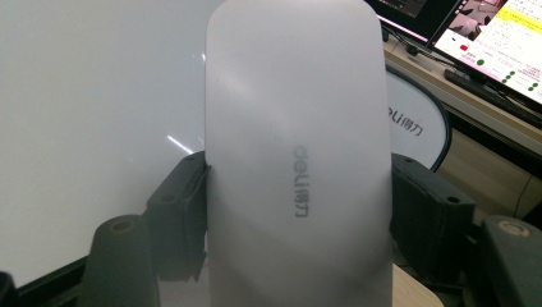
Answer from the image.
Q1. How far back from the lens is the point at (449, 192)?
[a] 7.2 centimeters [b] 3.4 centimeters
A1. [a] 7.2 centimeters

Q2. I want to know how far the point at (446, 202) is from the point at (215, 109).
[a] 7.0 centimeters [b] 2.0 centimeters [c] 3.8 centimeters [d] 1.1 centimeters
A2. [a] 7.0 centimeters

Q3. Tell me how far it is between the point at (348, 228) and the point at (426, 164).
[a] 9.1 centimeters [b] 18.8 centimeters
A3. [a] 9.1 centimeters

Q4. depth from camera for the point at (459, 63)
[a] 74.6 centimeters [b] 130.4 centimeters
A4. [b] 130.4 centimeters

Q5. For my depth test, please say which of the point at (215, 109) and the point at (487, 88) is the farther object.
[a] the point at (215, 109) [b] the point at (487, 88)
A5. [b] the point at (487, 88)

Q6. How far away does the point at (446, 202) sit from the point where this was shot?
[a] 14.1 centimeters [b] 6.7 centimeters
A6. [b] 6.7 centimeters

Q7. Identify the one closer to the camera: the point at (426, 164) or the point at (348, 228).
[a] the point at (348, 228) [b] the point at (426, 164)
A7. [a] the point at (348, 228)

